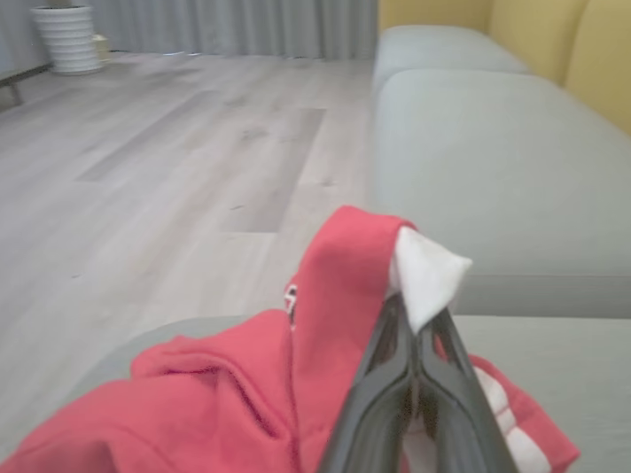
deeper object, pixel (619, 326) vs pixel (213, 15) = Pixel (213, 15).
pixel (224, 13) distance from lens = 11.5 feet.
pixel (620, 469) camera range = 0.7 feet.
camera range to pixel (67, 196) = 5.0 feet.
front-most of pixel (574, 143), pixel (557, 69) = Pixel (574, 143).
real distance pixel (67, 196) to pixel (213, 15) = 8.2 feet.
Euclidean distance pixel (574, 143) to pixel (619, 326) = 1.6 feet.
